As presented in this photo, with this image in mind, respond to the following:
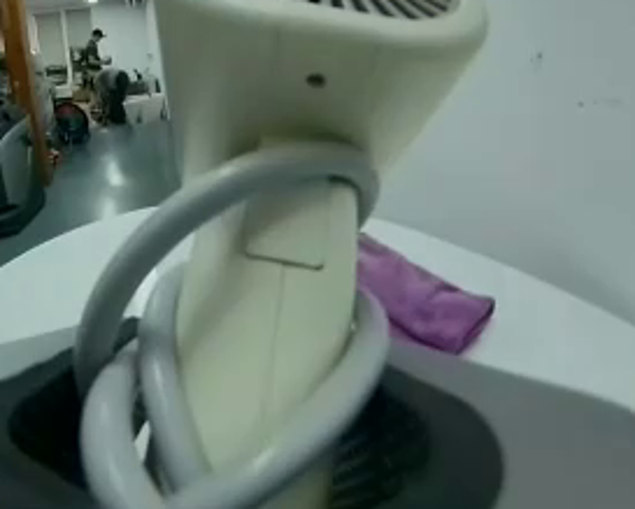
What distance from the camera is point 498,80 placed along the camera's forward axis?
0.391 meters

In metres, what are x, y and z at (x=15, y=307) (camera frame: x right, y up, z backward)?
(-0.297, -0.076, -0.283)

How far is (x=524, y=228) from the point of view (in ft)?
1.408

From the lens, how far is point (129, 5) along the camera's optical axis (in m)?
2.796

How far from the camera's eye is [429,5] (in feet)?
0.215

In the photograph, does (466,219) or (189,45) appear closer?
(189,45)

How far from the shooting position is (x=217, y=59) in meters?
0.057

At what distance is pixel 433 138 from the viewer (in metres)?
0.514

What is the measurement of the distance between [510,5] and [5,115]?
7.665 ft

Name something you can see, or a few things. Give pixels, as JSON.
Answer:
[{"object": "grey cord", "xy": [150, 428]}, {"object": "handle", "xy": [254, 324]}]

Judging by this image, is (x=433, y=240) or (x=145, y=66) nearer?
(x=433, y=240)

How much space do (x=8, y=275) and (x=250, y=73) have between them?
1.416 feet

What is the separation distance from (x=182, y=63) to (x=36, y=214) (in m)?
2.503

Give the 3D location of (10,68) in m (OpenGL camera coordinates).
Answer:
(-2.113, 1.187, -1.575)

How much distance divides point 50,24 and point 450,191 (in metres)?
4.307

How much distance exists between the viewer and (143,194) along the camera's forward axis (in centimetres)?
222.0

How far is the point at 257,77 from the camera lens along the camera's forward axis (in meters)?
0.061

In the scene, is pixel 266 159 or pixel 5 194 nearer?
pixel 266 159
